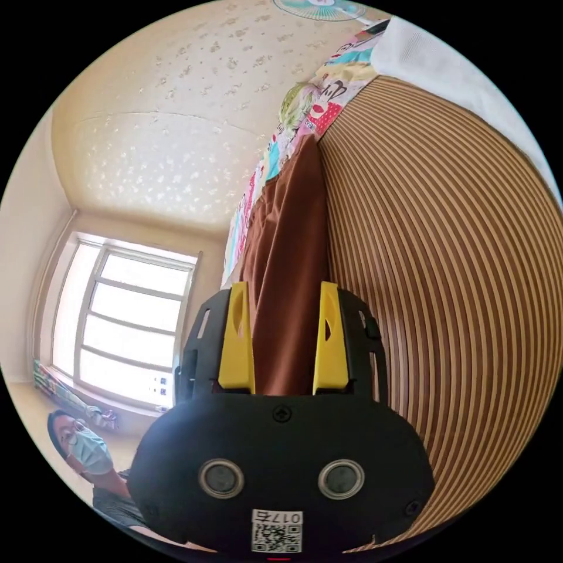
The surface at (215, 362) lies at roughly 0.066 m from the camera.
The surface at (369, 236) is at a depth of 0.152 m.
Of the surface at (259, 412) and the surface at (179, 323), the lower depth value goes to the surface at (259, 412).
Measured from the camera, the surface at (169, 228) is 1.576 m away.
